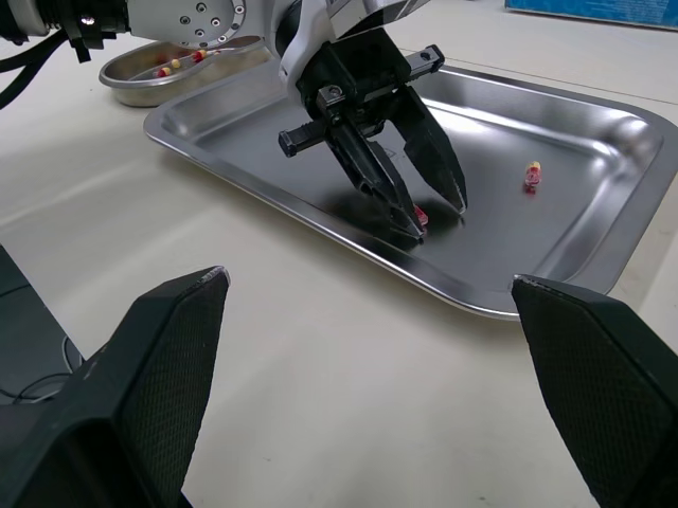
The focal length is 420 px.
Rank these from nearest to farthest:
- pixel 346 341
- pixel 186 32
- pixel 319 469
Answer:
pixel 319 469 < pixel 346 341 < pixel 186 32

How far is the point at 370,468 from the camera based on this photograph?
13.5 cm

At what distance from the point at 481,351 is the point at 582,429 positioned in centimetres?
9.1

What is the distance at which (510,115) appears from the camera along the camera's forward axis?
0.31 meters

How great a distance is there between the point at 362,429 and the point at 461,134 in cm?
22.9

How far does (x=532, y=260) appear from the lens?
20.2 cm

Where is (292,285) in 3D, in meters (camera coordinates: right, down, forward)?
(-0.023, 0.014, 0.199)

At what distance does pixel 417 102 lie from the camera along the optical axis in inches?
8.85

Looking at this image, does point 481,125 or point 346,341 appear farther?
point 481,125

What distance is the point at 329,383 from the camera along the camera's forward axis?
16.0cm

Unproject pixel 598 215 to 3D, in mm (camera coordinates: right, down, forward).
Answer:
(140, -22, 223)

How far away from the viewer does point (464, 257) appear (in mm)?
206

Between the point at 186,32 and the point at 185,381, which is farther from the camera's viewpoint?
the point at 186,32

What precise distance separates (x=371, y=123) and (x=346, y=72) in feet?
0.11

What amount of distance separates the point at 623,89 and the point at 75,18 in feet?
1.31

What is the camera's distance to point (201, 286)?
0.09 m

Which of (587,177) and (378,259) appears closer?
(378,259)

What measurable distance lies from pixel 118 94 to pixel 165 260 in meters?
0.24

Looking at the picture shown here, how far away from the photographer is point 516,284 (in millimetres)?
99

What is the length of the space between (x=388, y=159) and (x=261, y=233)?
80mm

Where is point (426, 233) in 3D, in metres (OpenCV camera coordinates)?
(0.046, -0.012, 0.221)

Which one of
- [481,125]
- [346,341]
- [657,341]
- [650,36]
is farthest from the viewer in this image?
[650,36]

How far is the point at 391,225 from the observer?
0.23m
